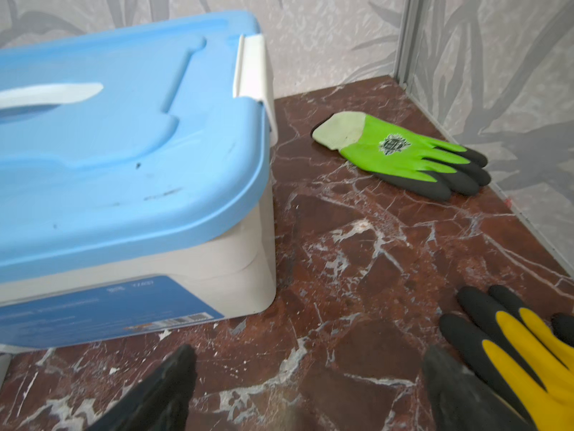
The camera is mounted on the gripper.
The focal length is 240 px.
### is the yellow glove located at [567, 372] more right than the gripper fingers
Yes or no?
Yes.

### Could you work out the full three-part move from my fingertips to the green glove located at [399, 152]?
Right by 13.3 centimeters, then up by 1.1 centimeters, then forward by 27.4 centimeters.

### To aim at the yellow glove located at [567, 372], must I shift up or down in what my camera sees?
Down.

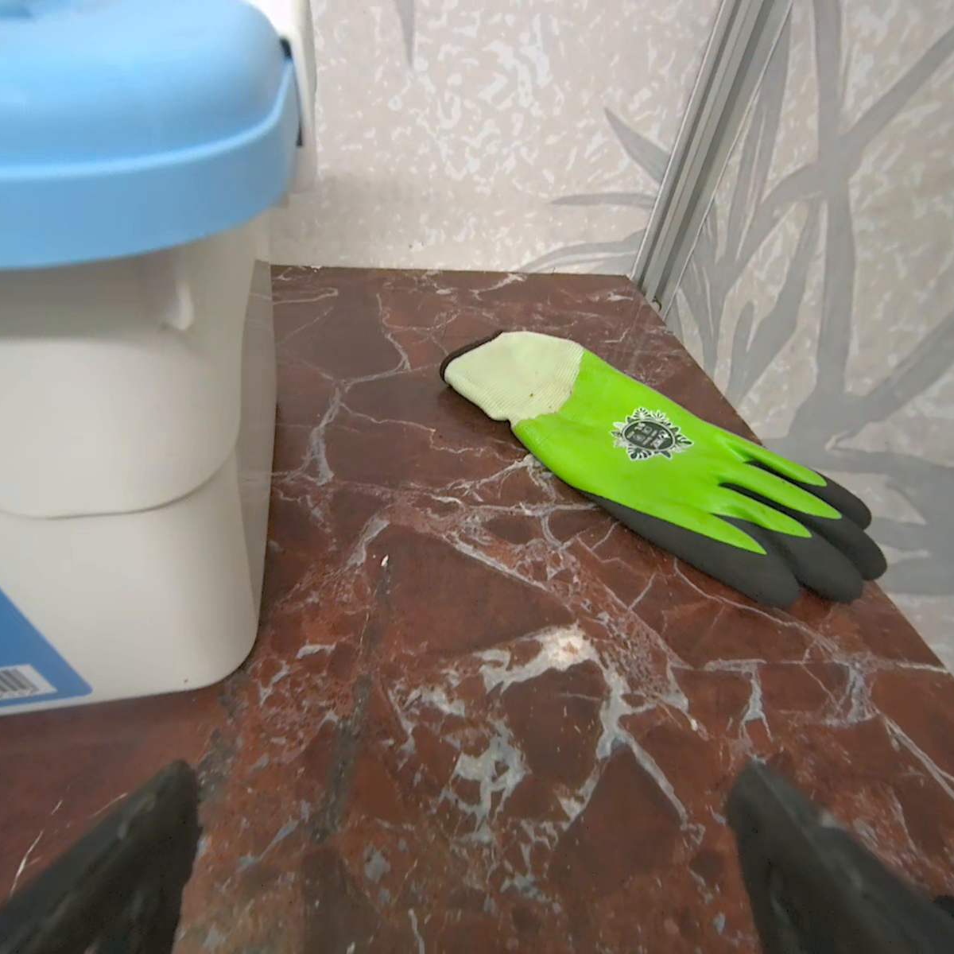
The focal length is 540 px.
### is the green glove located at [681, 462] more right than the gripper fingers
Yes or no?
Yes.

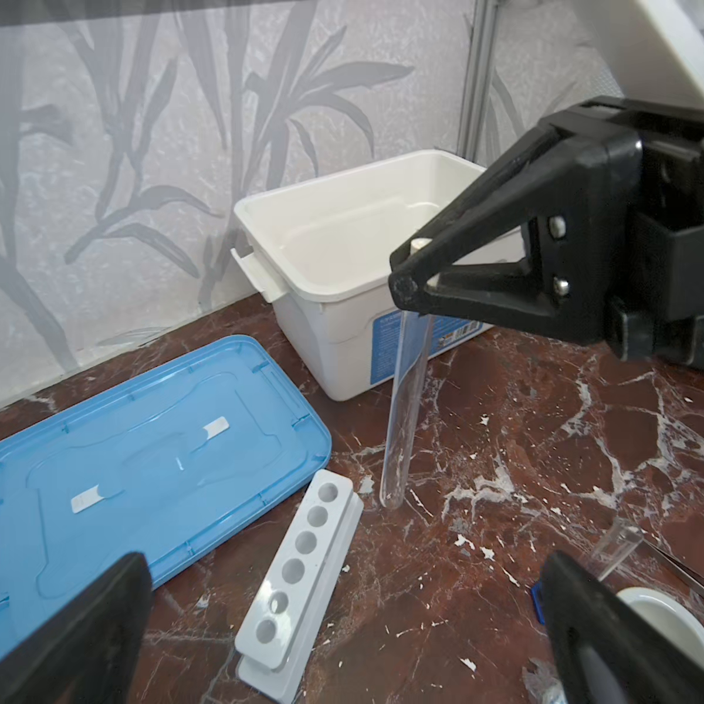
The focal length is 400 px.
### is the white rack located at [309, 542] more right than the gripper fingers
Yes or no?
No.

